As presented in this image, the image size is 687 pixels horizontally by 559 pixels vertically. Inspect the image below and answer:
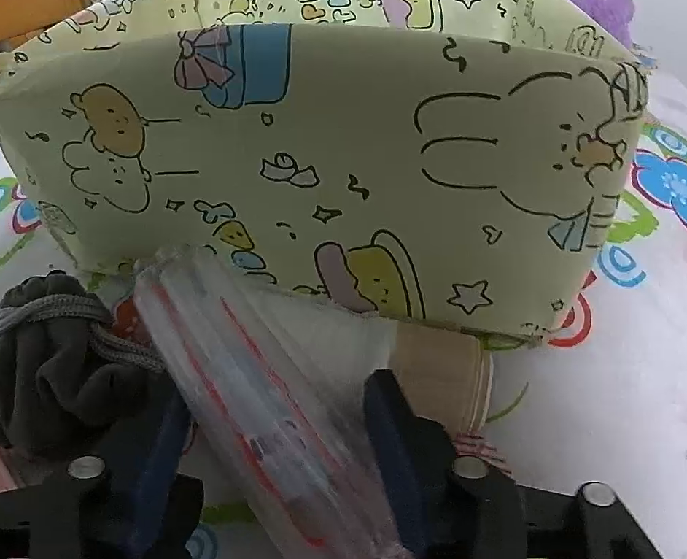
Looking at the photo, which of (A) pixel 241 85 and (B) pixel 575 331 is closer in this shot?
(A) pixel 241 85

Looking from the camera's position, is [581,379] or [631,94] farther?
[581,379]

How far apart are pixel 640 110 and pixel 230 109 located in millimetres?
96

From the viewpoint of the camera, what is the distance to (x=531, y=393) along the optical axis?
0.443ft

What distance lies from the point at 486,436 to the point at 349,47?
11.1 cm

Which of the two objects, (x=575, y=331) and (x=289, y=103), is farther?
(x=575, y=331)

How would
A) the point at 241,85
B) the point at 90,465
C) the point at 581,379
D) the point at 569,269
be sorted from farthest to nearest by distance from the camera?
the point at 581,379 → the point at 569,269 → the point at 241,85 → the point at 90,465

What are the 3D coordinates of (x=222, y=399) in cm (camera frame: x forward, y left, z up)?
(10.0, 2.8, -2.8)

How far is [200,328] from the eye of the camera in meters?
0.108

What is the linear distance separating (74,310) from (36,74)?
7.1 centimetres

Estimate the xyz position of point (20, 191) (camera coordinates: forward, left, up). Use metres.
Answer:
(0.222, 0.197, 0.054)

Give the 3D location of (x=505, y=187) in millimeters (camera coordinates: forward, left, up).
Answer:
(102, -39, 22)

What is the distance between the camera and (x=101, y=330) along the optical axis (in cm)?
12.4

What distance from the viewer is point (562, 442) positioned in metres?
0.123

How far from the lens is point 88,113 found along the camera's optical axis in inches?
3.99

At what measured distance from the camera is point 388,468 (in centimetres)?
9.1

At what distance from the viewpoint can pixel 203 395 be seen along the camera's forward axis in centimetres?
10.0

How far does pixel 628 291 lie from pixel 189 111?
0.175m

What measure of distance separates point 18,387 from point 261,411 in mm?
75

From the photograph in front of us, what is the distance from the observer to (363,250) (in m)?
0.125

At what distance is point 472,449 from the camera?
0.399 ft

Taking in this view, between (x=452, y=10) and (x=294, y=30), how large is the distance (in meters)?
0.151

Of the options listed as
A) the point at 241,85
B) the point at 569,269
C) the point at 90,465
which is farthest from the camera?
the point at 569,269
